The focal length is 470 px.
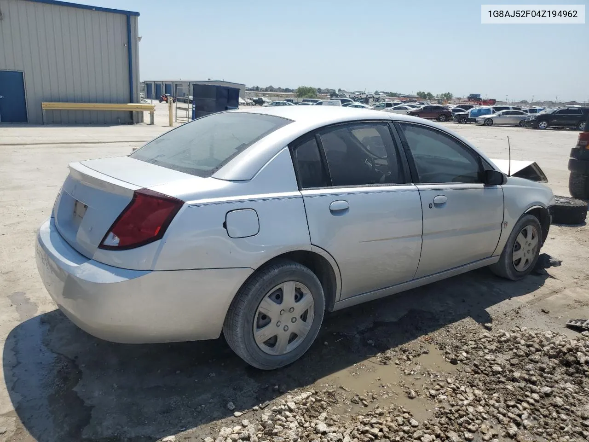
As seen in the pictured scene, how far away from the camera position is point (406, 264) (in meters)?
3.64

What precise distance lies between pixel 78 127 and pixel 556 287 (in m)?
19.2

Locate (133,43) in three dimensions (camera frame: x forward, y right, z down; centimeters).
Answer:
(2138, -726, -803)

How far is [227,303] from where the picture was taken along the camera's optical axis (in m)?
2.76

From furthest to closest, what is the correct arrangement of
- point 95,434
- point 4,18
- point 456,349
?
1. point 4,18
2. point 456,349
3. point 95,434

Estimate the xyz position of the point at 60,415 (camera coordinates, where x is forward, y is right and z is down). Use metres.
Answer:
(2.59, -1.28, 1.06)

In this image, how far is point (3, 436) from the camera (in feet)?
7.98

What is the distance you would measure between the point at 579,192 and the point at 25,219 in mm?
9179

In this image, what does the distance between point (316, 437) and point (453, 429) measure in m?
0.78

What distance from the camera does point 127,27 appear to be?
21.2 metres

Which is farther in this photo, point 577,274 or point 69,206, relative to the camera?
point 577,274

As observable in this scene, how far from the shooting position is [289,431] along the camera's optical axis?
2.53 metres

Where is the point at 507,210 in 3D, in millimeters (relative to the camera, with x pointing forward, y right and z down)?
(4379, 1972, -100)

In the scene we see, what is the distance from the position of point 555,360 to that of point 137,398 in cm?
281

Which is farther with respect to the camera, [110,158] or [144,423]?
[110,158]

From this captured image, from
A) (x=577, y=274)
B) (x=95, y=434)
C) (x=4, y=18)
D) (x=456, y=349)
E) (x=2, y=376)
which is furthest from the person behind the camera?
(x=4, y=18)

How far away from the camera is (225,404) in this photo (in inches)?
108

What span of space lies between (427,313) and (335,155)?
5.48 feet

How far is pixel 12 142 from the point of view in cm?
1330

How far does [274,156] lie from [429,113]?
4041cm

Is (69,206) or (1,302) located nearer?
(69,206)

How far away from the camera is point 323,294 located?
125 inches

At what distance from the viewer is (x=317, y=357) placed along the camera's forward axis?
328cm
